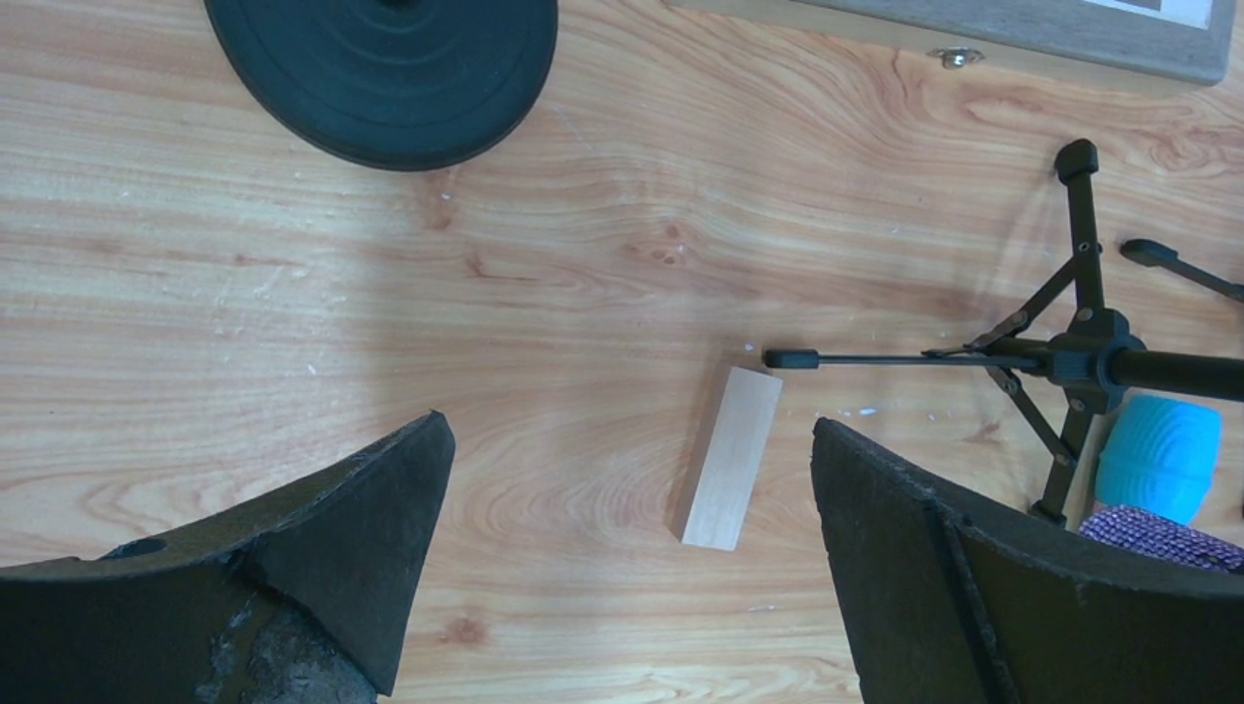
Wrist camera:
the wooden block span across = 1 inch.
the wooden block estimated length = 3 inches.
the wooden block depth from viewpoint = 10 inches.
